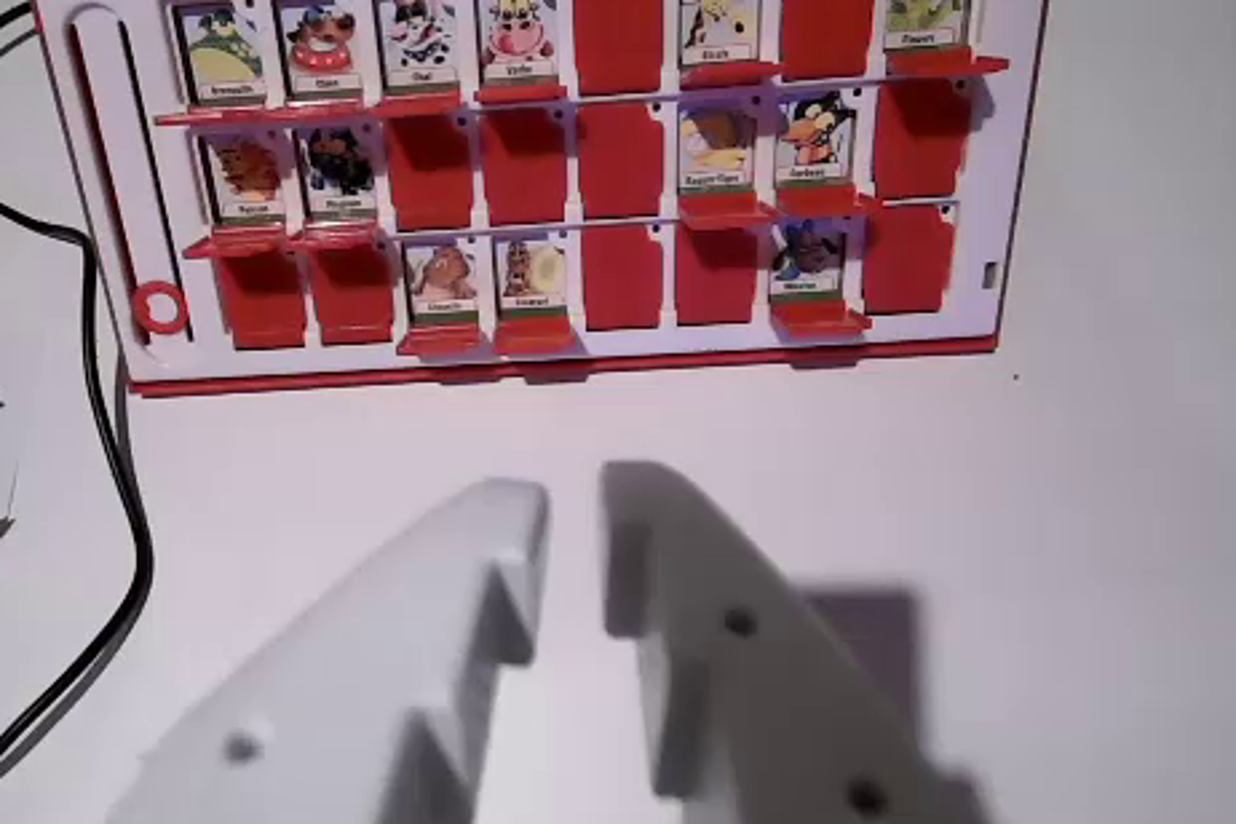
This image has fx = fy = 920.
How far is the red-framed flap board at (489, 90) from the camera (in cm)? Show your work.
True span ≈ 30.7 cm
Endpoints: (54, 90), (1036, 90)
Span in pixels = 1036 − 54 = 982 px
Depth = focal length × true span / span in pixels = 920 × 30.7 / 982 = 28.8 cm
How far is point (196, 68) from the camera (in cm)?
29.4
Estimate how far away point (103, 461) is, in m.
0.337
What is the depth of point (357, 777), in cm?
8.0
